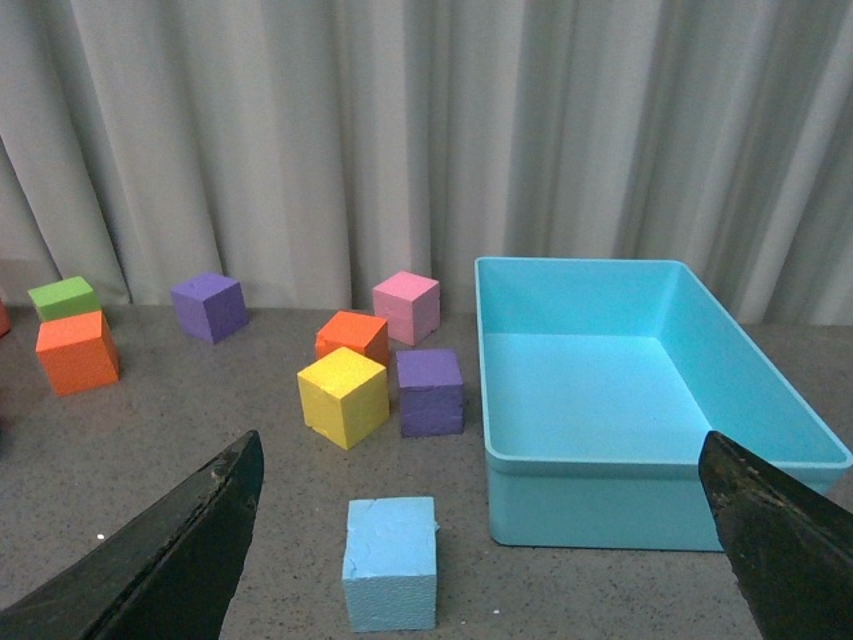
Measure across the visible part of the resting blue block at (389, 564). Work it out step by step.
True size ≈ 5.7 cm
Opposite edges: (343, 564), (436, 564)
Size in the image = 436 - 343 = 93 px
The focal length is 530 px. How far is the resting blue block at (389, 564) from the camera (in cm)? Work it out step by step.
Distance from the camera = focal length * true size / size in the image = 530 * 5.7 / 93 = 32.5 cm
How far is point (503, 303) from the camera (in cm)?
64.6
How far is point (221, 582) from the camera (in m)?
0.084
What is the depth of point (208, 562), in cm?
7.9
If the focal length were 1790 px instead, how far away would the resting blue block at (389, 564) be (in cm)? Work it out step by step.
Distance from the camera = focal length * true size / size in the image = 1790 * 5.7 / 93 = 109.7 cm
